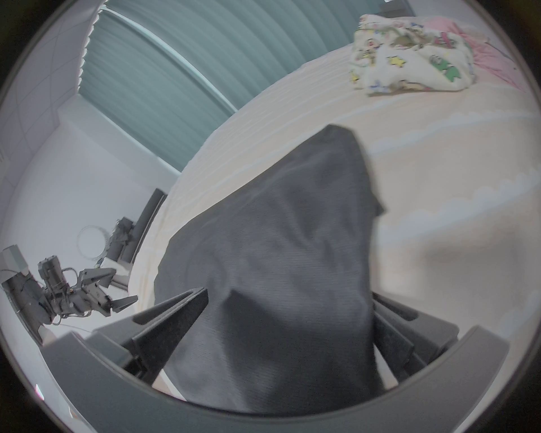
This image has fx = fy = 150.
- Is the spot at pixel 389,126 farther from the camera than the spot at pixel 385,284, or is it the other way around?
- The spot at pixel 389,126
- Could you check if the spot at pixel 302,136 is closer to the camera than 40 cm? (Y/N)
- Y
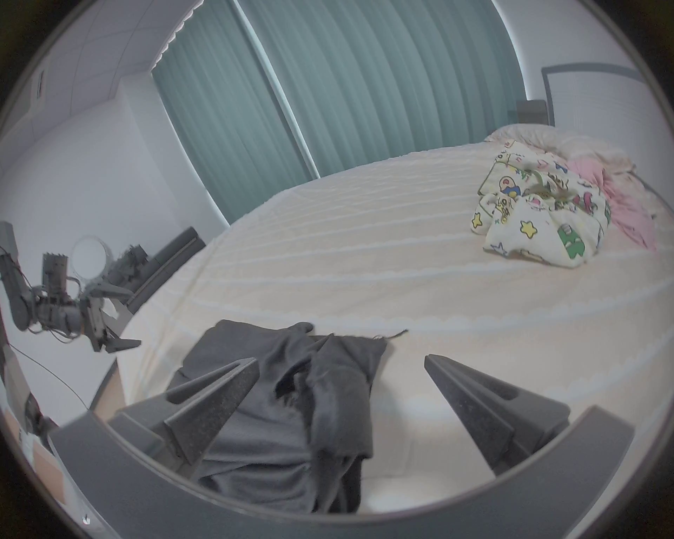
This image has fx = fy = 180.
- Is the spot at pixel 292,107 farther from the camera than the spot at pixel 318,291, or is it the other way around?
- The spot at pixel 292,107
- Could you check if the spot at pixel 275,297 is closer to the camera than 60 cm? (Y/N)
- Y
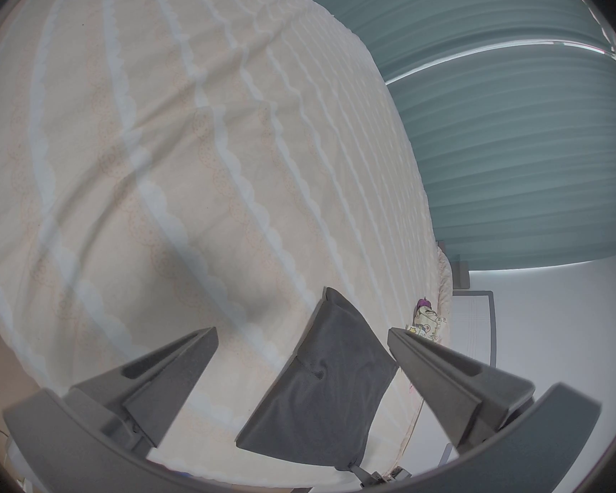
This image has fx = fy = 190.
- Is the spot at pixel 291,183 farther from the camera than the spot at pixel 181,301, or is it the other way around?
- The spot at pixel 291,183
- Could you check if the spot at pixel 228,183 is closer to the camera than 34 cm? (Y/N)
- Y
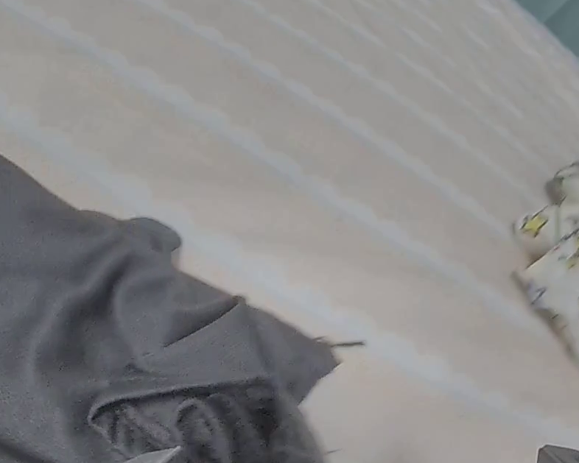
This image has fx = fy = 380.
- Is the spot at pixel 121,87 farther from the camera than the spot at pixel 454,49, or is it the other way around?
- The spot at pixel 454,49
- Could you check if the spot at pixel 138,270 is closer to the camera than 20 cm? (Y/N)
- Y
